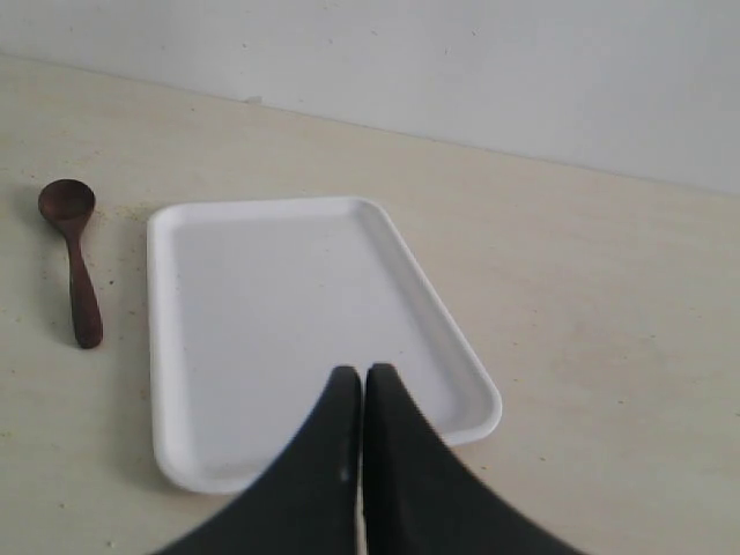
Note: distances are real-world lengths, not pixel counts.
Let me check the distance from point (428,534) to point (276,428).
27.4 cm
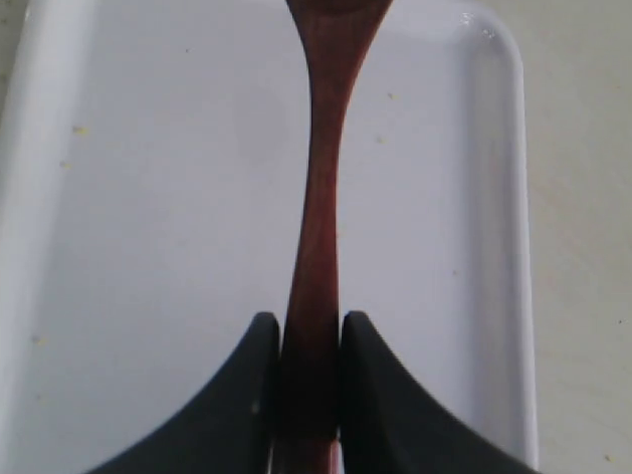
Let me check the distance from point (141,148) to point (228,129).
3.3 cm
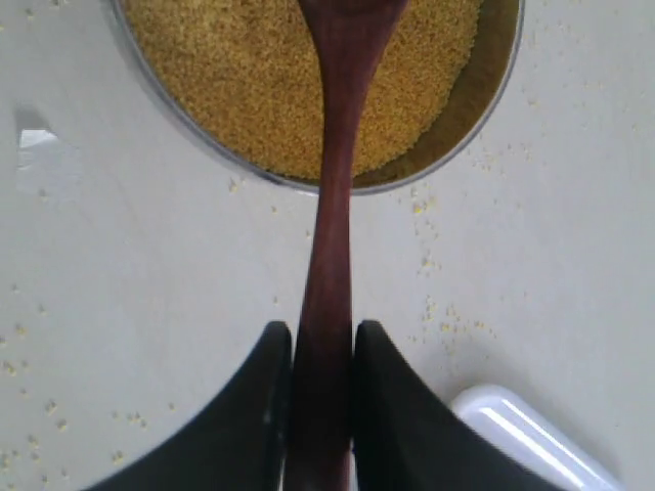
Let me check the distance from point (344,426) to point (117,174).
13.3 cm
